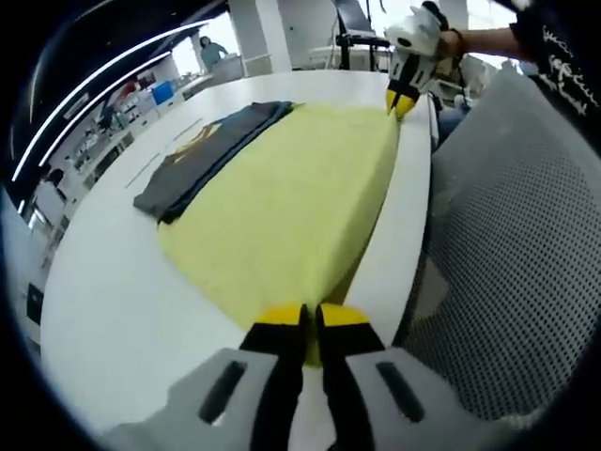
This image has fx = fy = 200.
Q: Would the surface at (158, 233) be farther from the viewpoint than the surface at (387, 318)? Format: JSON
A: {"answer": true}
Q: Tell me which of the surface at (253, 293) and the surface at (291, 219) is more distant from the lens. Format: JSON
A: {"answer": "surface at (291, 219)"}
Q: How far does the camera sit from the surface at (292, 253) (centimetres)? No need to be exact. Format: JSON
A: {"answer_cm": 16}
Q: Camera distance of the surface at (371, 188) (centimetres)? No need to be exact. Format: JSON
A: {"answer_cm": 19}
